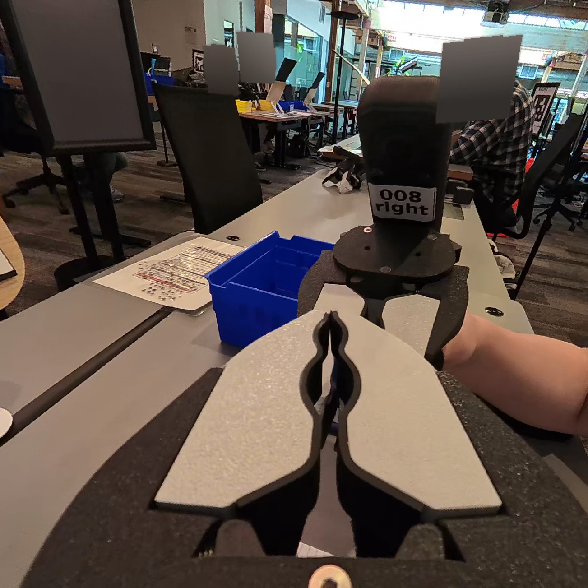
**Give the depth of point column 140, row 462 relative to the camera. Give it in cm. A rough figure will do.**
7 centimeters

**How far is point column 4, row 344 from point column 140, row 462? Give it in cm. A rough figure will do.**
53 centimeters

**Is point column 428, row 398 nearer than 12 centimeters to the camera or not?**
Yes

